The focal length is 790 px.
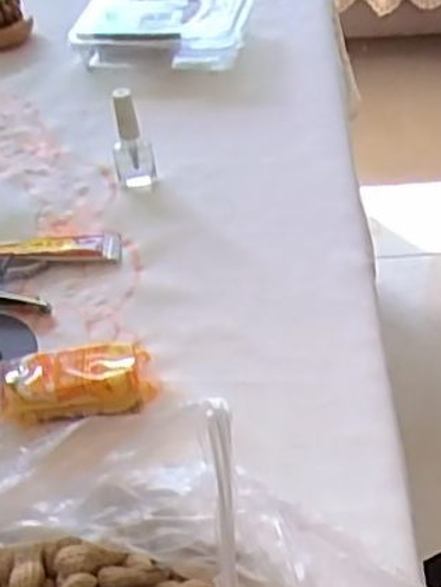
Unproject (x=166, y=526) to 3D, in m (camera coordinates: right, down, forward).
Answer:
(-0.026, 0.110, 0.364)

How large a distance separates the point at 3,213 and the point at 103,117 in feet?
0.51

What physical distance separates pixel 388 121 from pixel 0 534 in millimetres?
1213

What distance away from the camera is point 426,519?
84.4cm

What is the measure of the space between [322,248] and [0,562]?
0.32 meters

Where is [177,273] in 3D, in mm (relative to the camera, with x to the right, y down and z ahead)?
(-31, -14, 576)

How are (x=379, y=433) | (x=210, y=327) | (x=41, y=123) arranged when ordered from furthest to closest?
1. (x=41, y=123)
2. (x=210, y=327)
3. (x=379, y=433)

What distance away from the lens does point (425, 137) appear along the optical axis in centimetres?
144.8

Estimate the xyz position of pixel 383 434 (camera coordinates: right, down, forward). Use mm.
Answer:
(95, 82, 448)

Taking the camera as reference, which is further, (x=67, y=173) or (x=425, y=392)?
(x=425, y=392)

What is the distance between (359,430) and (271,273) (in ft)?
0.51

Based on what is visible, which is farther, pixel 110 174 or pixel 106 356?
pixel 110 174

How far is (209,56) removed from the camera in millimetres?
774

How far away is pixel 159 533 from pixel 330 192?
342 mm

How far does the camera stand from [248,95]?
75.7 cm

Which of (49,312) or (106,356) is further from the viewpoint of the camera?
(49,312)

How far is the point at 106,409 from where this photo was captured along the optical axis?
475mm

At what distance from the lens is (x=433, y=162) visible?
4.766 feet

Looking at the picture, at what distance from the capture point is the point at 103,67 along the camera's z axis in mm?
799

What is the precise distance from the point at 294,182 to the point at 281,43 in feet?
0.78

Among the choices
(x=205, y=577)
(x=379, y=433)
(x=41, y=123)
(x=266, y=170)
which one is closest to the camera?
(x=205, y=577)

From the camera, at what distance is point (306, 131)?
0.68 metres

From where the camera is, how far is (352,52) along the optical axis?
160.1 centimetres
